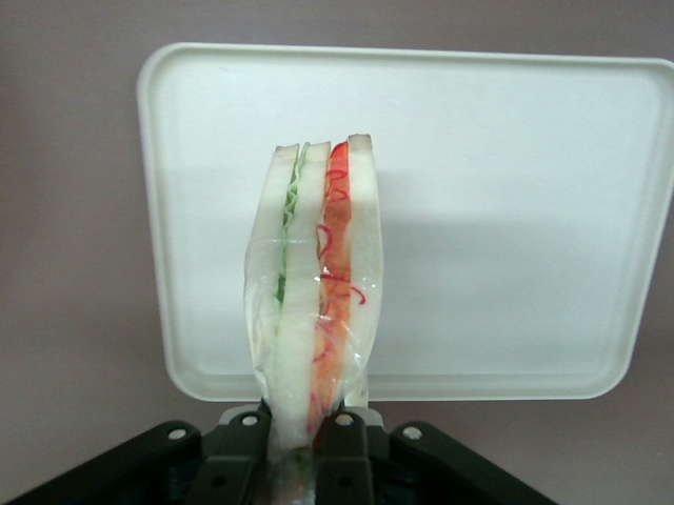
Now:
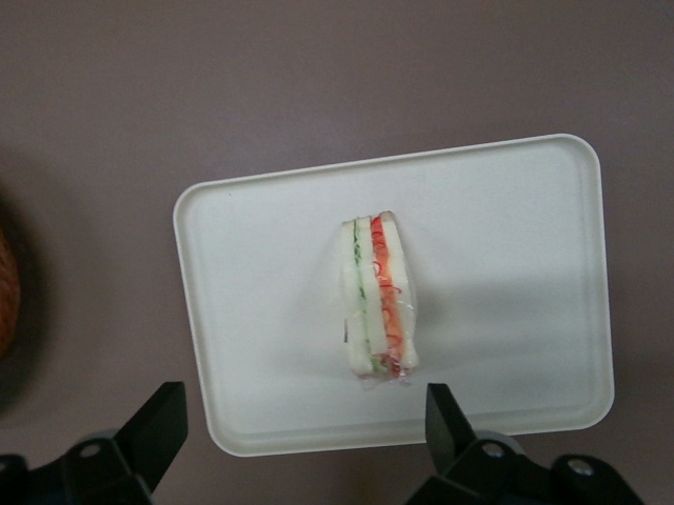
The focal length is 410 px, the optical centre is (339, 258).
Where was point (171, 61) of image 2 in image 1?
out of view
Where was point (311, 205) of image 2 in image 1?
[331, 101]
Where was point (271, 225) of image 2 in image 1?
[275, 120]
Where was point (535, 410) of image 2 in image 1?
[542, 376]
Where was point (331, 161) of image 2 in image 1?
[367, 45]
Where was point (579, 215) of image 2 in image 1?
[646, 166]
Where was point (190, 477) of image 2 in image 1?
[137, 416]
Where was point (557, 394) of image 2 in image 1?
[568, 361]
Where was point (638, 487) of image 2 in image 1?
[619, 455]
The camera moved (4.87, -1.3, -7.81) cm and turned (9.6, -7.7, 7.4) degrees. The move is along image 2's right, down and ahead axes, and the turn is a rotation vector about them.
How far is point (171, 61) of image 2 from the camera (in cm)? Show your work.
In image 1: out of view, so can't triangulate
Depth ≈ 37.0 cm
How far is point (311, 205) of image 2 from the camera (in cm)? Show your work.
In image 1: (331, 101)
Lens distortion: small
Without the rotation = (331, 101) rotated by (-9.6, 7.7, -7.4) degrees = (370, 174)
Shift in x = 370 − 311 = 59 px
Pixels from centre = 370 − 339 = 31 px
Depth = (focal length × move right − pixels from centre × move ahead) ÷ shift = (410 × 4.87 − 31 × (-7.81)) ÷ 59 = (1996.7 − (-242.11)) ÷ 59 = 2238.81 ÷ 59 = 37.9 cm
